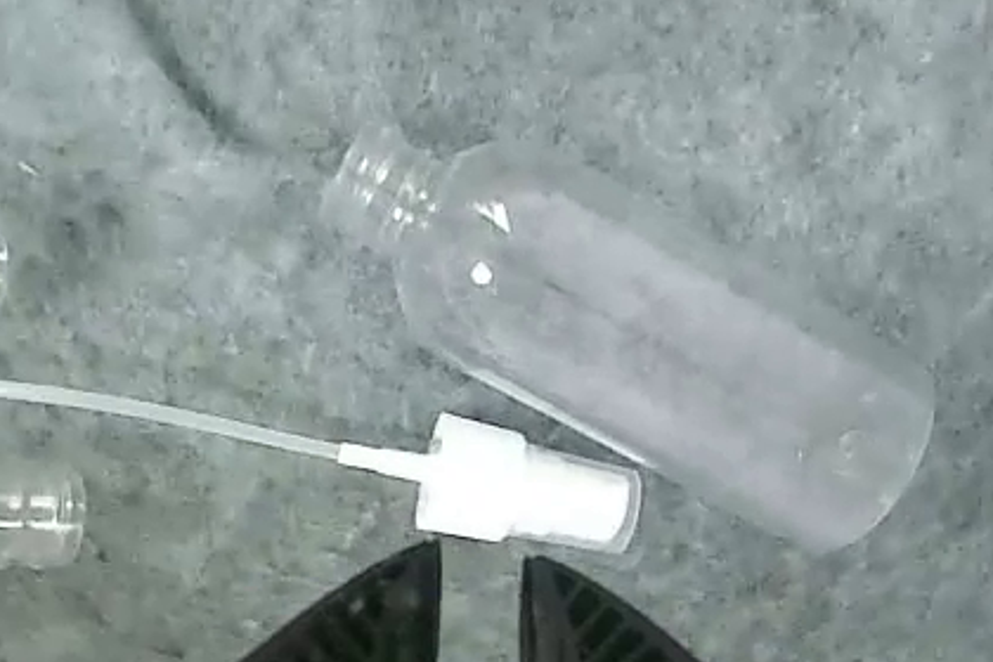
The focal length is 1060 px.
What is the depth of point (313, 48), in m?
0.193
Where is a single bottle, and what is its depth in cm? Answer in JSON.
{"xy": [656, 351], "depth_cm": 21.8}
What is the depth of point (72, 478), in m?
0.213
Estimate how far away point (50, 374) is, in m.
0.206
